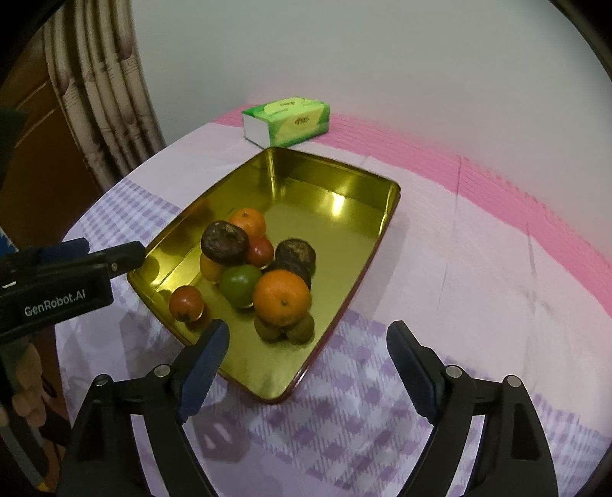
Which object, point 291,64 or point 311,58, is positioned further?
point 291,64

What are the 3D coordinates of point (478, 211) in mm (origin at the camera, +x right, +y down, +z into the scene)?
(252, -70, 274)

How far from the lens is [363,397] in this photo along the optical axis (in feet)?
0.51

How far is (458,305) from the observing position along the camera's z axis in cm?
19.5

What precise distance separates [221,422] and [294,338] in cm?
9.3

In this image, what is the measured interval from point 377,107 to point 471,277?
381mm

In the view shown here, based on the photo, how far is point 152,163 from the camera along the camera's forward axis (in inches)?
15.17

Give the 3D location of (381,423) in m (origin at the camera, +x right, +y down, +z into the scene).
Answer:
(0.057, 0.124, 0.140)

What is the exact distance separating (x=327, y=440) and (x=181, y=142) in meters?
0.57

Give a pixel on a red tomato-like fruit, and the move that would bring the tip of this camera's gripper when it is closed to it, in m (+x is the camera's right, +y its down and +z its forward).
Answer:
[186, 303], offset (-0.100, 0.000, 0.046)

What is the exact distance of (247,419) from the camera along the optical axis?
0.477 feet

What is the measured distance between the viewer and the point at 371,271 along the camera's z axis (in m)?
0.22

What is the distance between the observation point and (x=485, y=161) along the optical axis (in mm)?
334

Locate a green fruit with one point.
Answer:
(240,286)

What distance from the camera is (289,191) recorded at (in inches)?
11.56

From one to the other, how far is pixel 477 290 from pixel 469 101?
1.129ft

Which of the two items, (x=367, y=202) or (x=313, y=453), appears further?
(x=367, y=202)

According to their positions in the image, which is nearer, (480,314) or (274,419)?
(274,419)

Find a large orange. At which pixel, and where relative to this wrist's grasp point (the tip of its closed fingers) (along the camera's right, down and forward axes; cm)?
(282, 297), offset (-1.6, -1.2, 2.1)

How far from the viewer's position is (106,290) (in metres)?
0.08
